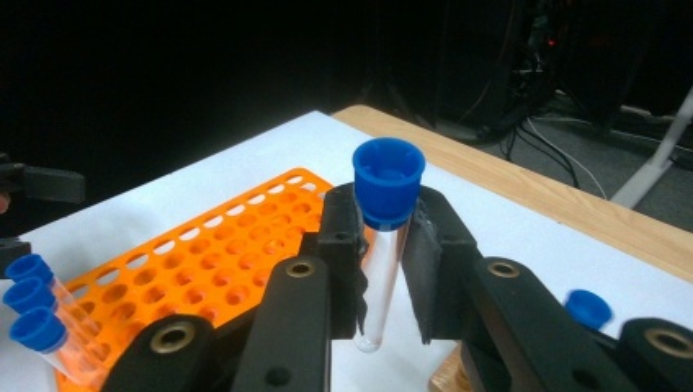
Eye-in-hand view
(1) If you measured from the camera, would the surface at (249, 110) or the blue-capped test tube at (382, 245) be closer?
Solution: The blue-capped test tube at (382, 245).
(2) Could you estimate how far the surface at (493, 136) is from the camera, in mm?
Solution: 1643 mm, roughly.
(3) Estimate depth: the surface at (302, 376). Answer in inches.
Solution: About 1.7 in from the camera.
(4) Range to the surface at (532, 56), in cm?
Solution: The surface at (532, 56) sits about 168.1 cm away.
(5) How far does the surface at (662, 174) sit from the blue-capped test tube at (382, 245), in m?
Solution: Looks like 1.753 m.
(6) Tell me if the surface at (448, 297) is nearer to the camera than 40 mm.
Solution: No.
